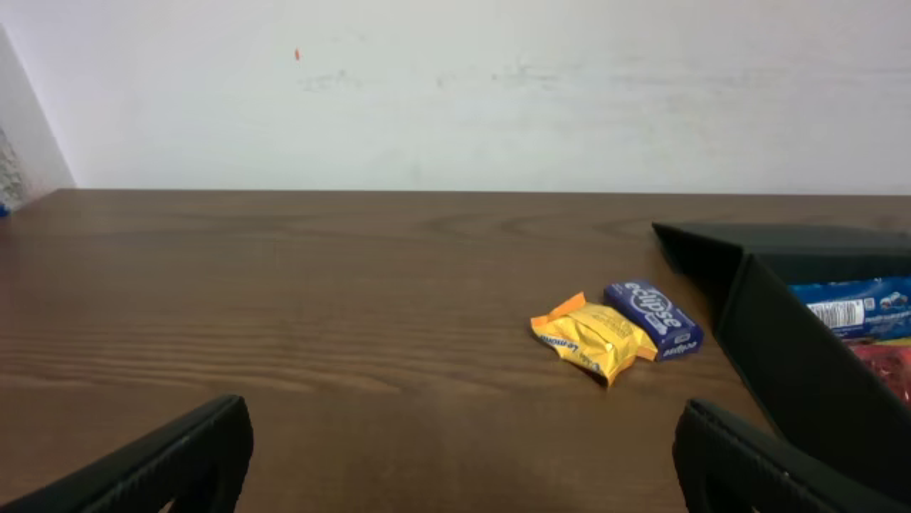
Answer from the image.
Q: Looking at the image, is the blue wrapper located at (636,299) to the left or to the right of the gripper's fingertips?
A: Right.
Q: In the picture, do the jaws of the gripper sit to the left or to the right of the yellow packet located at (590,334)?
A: Left.
